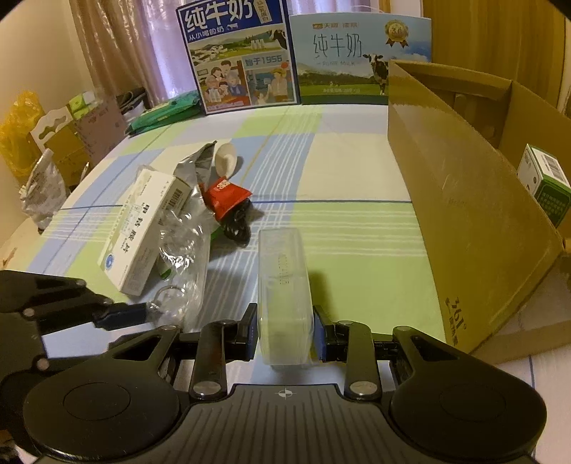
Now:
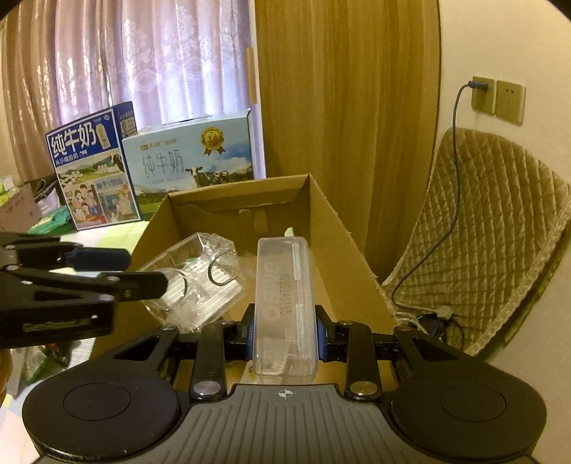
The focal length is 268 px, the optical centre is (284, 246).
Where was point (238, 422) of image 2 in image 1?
on the gripper
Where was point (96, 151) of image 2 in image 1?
[252, 24]
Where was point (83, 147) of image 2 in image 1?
[233, 20]
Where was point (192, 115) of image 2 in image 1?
hidden
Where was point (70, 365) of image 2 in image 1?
[253, 241]
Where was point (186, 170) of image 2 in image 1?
[364, 56]
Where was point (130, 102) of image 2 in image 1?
out of view
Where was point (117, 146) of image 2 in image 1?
[281, 22]
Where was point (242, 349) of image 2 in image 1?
on the gripper
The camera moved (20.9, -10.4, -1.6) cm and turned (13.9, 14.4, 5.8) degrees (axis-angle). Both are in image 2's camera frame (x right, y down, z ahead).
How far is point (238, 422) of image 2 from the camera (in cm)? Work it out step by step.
Match in image 1: it moves with the camera, so can't triangulate
Depth by eye ≈ 4.6 cm
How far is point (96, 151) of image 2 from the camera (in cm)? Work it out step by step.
Match in image 1: (252, 24)
Lens distortion: too large to triangulate
Depth by eye ≈ 45.6 cm
